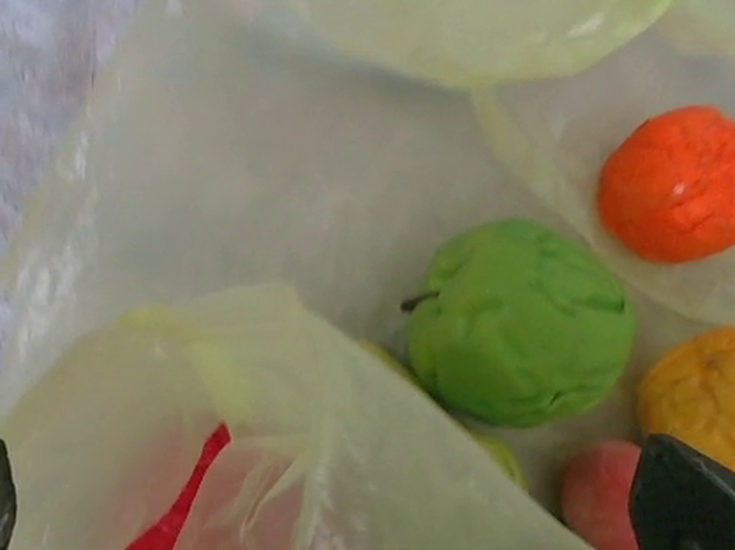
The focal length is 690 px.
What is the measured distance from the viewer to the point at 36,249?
235mm

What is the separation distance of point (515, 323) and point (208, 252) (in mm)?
113

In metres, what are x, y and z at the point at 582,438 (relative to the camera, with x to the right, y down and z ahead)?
(0.083, 0.063, 0.282)

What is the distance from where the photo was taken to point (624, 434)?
287 millimetres

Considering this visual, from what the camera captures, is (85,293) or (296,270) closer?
(85,293)

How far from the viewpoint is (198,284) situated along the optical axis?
25.0 centimetres

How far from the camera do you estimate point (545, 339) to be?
0.214 meters

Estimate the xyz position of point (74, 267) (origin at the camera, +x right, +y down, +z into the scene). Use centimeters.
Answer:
(-10.4, -0.3, 23.8)

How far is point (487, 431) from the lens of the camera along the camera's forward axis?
0.884ft

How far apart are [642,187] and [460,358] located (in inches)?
4.44

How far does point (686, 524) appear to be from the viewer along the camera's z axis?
0.285 feet

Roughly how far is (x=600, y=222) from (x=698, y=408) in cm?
9.0

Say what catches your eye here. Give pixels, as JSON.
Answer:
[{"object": "plastic bag", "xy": [321, 505]}]

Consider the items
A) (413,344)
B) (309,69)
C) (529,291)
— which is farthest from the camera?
(309,69)

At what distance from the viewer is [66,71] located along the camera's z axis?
25.1cm

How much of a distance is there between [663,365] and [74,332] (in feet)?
0.717

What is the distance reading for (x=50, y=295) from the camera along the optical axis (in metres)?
0.233

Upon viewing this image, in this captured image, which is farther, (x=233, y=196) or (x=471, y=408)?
(x=233, y=196)
